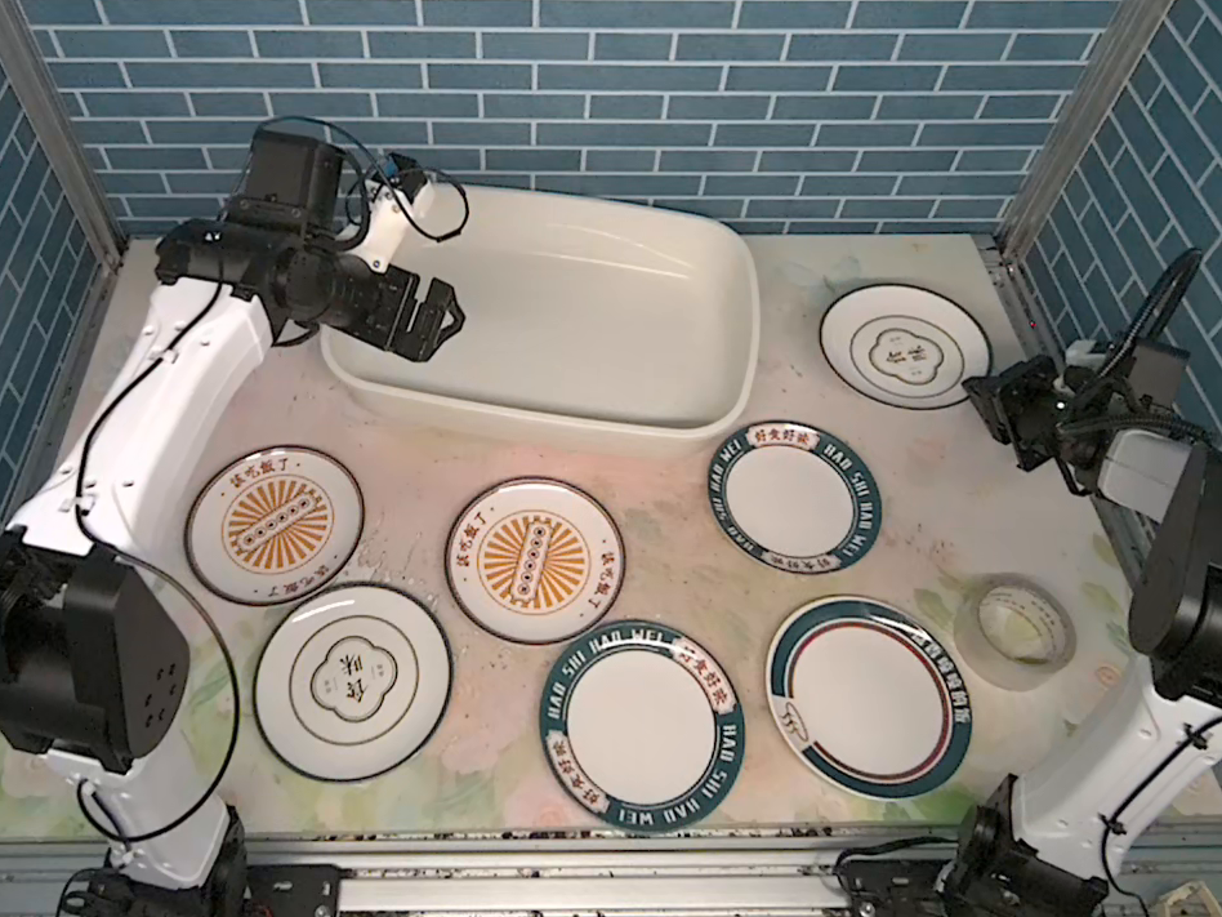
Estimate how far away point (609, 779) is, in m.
0.813
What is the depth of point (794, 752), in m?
0.821
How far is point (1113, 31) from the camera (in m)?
1.040
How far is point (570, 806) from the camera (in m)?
0.799
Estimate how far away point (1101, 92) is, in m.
1.087
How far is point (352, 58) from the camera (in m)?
1.062
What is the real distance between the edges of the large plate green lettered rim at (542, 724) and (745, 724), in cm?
18.0
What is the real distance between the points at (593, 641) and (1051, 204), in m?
0.817
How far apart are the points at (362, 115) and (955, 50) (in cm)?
67.9
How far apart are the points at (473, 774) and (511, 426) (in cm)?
32.0
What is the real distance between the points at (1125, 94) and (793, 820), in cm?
84.8
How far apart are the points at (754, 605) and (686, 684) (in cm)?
11.1
